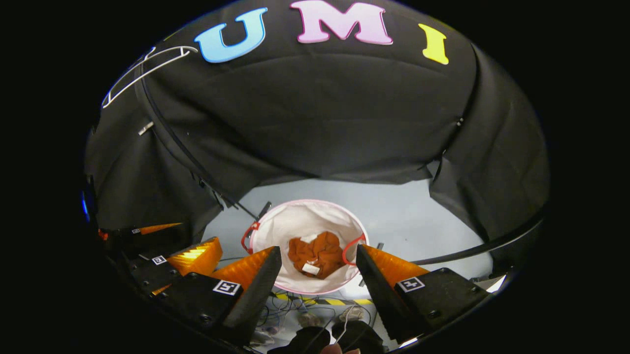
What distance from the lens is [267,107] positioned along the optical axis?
2.080 ft

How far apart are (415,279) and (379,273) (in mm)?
31

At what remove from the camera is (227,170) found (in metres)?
0.835

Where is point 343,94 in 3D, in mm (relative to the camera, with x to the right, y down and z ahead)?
(120, -398, 575)

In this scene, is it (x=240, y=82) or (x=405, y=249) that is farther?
(x=405, y=249)

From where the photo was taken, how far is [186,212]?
83.8 cm

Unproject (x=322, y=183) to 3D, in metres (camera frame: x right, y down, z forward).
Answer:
(0.055, 0.051, 1.095)

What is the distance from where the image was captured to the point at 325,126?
2.336 feet

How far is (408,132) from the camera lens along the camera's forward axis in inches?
28.71

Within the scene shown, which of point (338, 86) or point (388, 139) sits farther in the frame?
point (388, 139)

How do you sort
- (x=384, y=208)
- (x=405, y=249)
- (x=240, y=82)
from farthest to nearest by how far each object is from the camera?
(x=384, y=208) → (x=405, y=249) → (x=240, y=82)

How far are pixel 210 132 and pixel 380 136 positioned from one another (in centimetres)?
87.6

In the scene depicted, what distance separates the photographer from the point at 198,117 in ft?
1.789

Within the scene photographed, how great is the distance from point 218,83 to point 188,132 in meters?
0.305

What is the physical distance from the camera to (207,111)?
552mm

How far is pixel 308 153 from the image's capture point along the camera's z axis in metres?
0.854

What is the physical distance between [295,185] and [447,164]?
110.1cm

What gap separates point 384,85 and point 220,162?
940 millimetres

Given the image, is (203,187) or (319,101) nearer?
(319,101)

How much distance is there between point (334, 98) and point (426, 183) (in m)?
0.915

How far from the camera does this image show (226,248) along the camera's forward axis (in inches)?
34.32

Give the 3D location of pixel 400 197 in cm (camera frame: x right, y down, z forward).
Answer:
(56.2, 14.7, 91.7)

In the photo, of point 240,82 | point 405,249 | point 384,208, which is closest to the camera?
point 240,82
